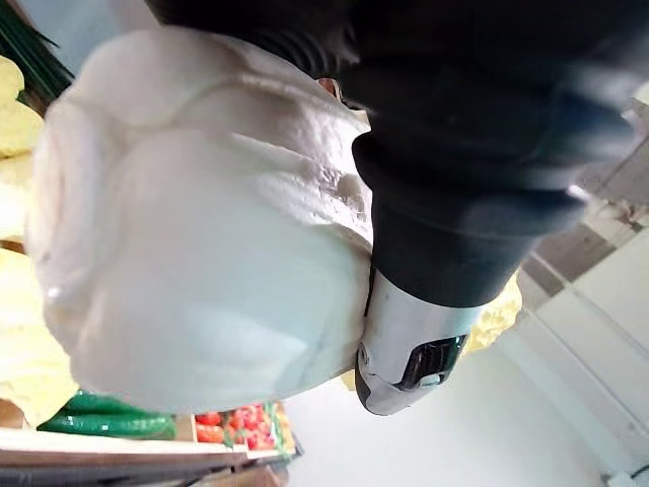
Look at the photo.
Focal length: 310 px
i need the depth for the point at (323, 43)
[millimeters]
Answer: 89 millimetres
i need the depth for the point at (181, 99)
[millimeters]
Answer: 71 millimetres
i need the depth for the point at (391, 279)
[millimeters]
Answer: 75 millimetres
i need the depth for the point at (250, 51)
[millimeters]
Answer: 87 millimetres
